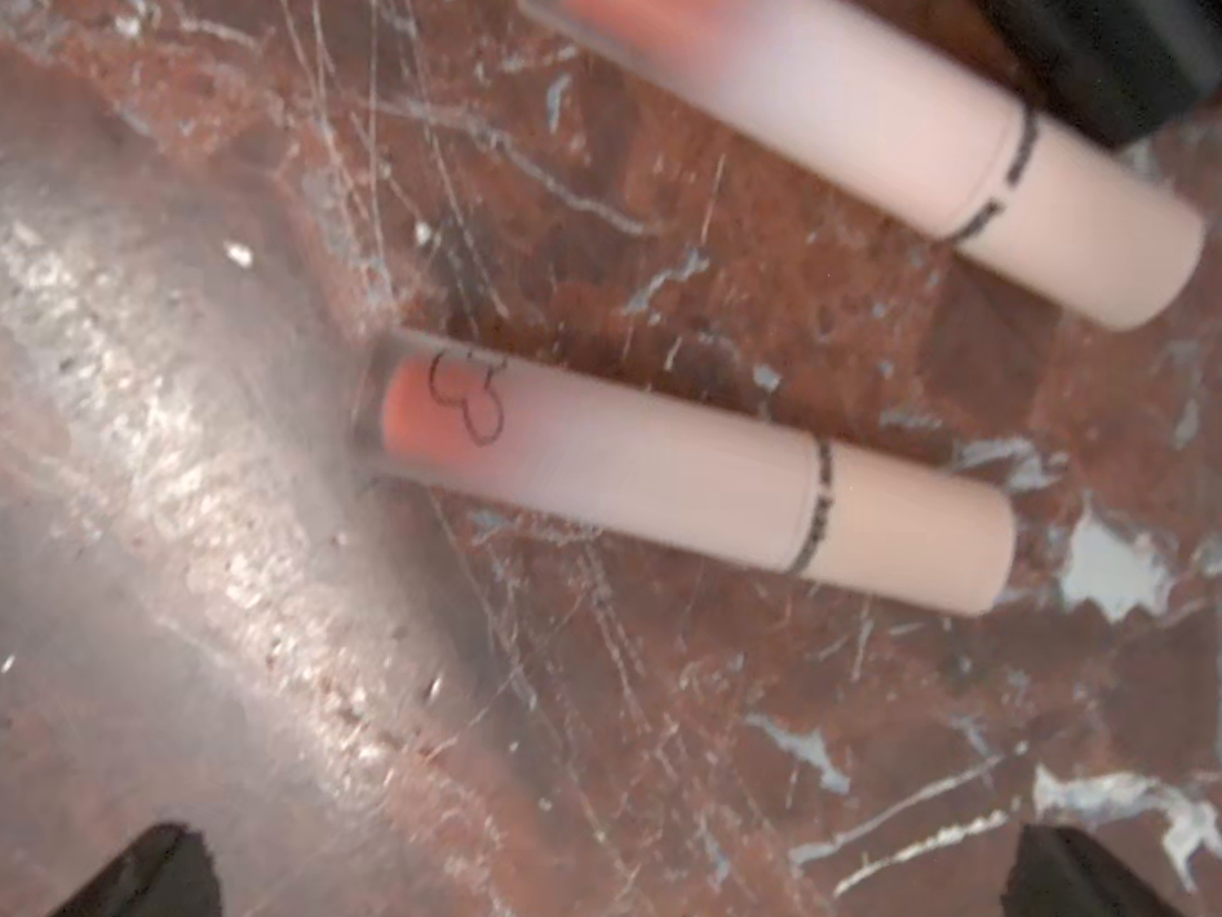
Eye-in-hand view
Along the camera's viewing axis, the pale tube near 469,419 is 11.3 centimetres out.
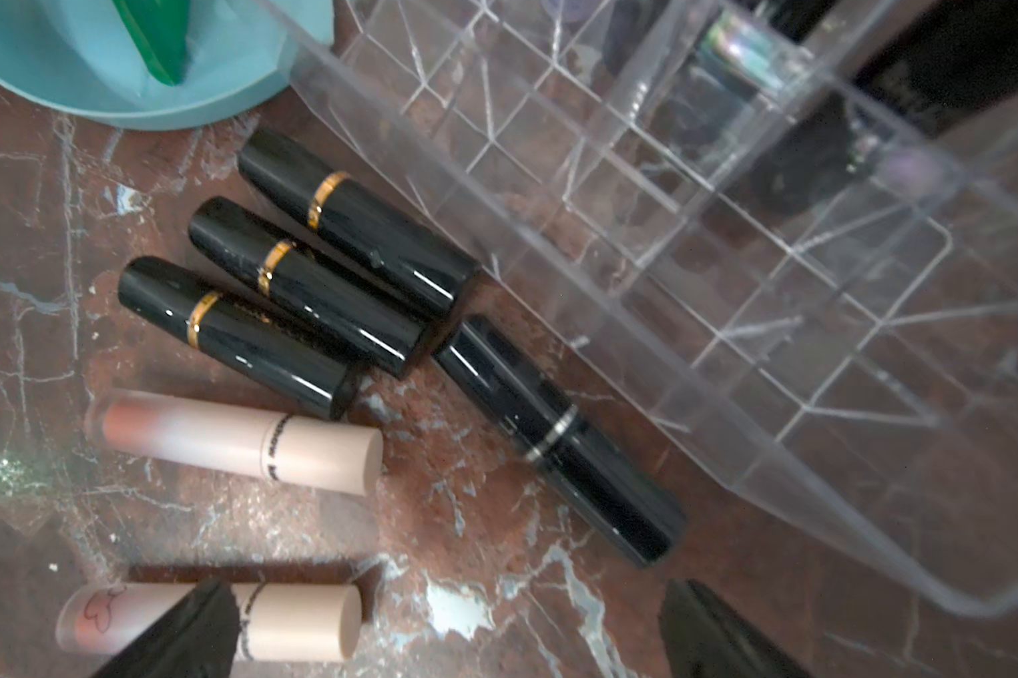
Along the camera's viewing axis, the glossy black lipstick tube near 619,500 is 11.5 centimetres out.
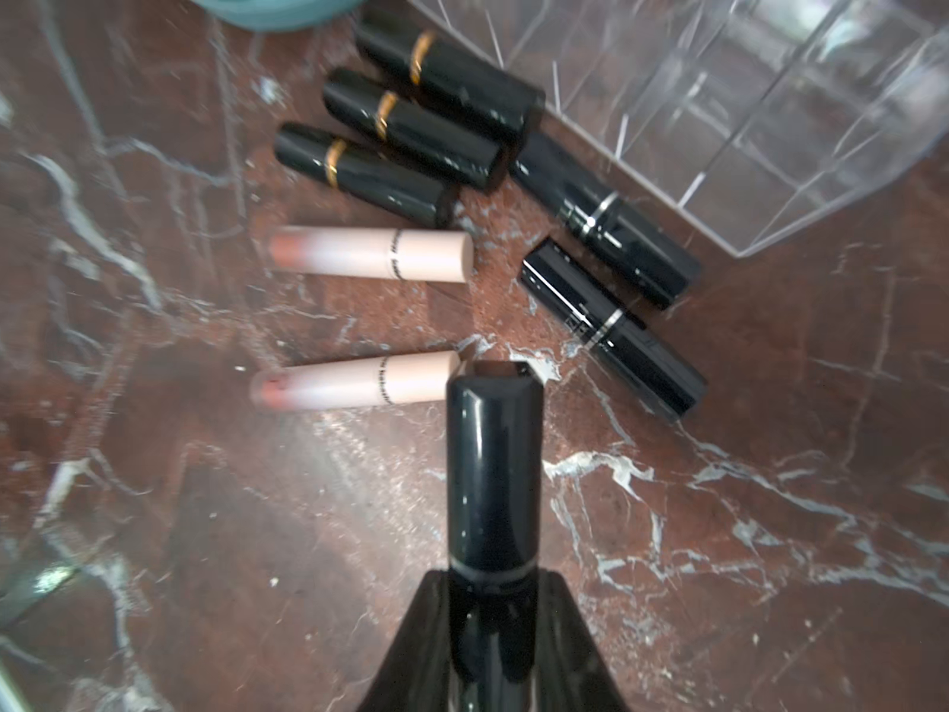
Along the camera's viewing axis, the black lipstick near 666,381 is 13.7 centimetres out.
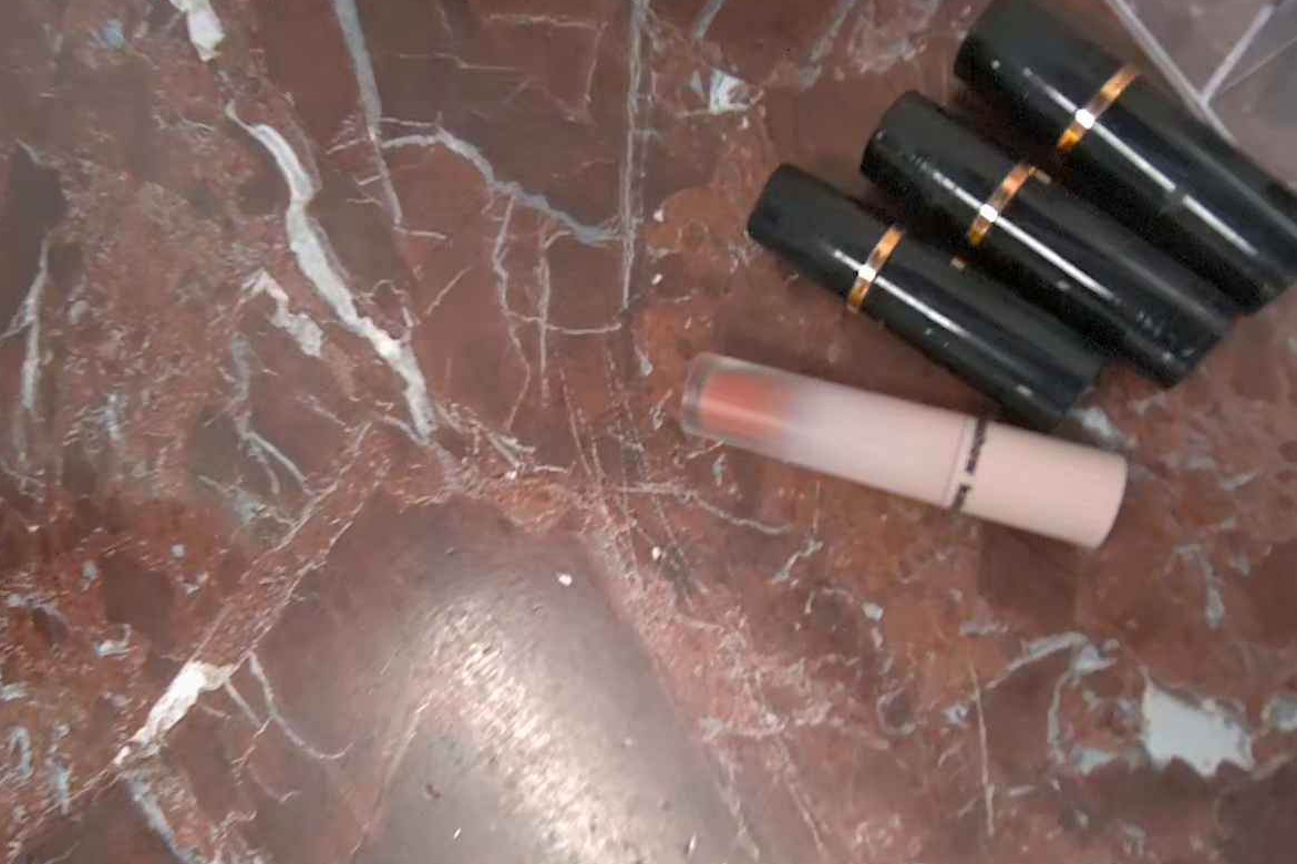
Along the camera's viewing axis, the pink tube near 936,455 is 15.6 centimetres out.
